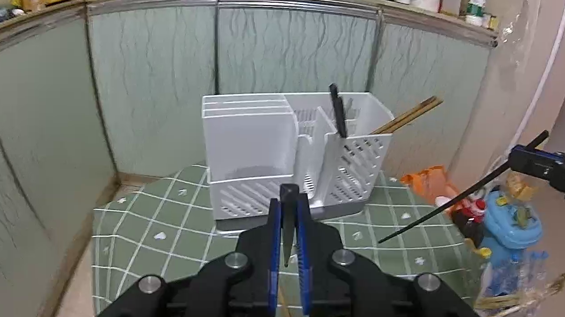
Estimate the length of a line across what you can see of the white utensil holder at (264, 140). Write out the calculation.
Real size ≈ 23.7 cm
Edges: (207, 163), (385, 154)
Size in the image = √((385 − 207)² + (163 − 154)²) = 178 px
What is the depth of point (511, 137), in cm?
68.5
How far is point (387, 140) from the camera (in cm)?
35.2
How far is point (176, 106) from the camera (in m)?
0.833
